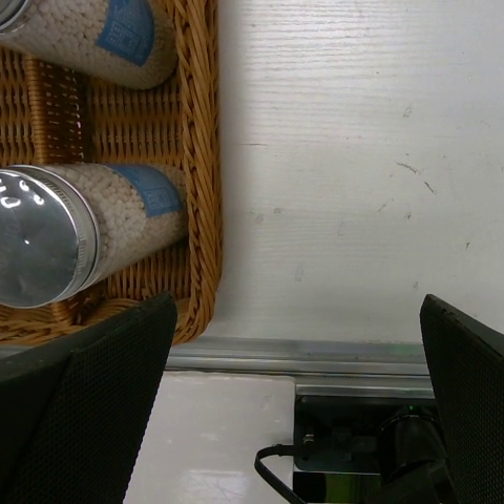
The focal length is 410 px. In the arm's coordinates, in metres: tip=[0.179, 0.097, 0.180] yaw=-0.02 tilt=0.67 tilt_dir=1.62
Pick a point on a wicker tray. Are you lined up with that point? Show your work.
Wicker tray: pixel (44, 112)
Going straight down, the gripper lands at: (317, 231)
Gap right in the image ≈ -0.166 m
Gap up in the image ≈ 0.080 m
Image right, in the arm's axes = (cos(yaw), sin(yaw)) = (cos(-0.02), sin(-0.02)) = (1.000, -0.020)
Image up, in the arm's axes = (-sin(yaw), cos(yaw)) = (0.020, 1.000)
Move = gap right * image right + gap up * image up = -0.166 * (1.000, -0.020) + 0.080 * (0.020, 1.000) = (-0.164, 0.083) m
Goal = tip + move = (0.179, 0.097) + (-0.164, 0.083) = (0.015, 0.180) m
Length of the move = sqrt((-0.164)^2 + 0.083^2) = 0.184 m
Lined up (within 0.02 m)? 0.184 >= 0.02, so no
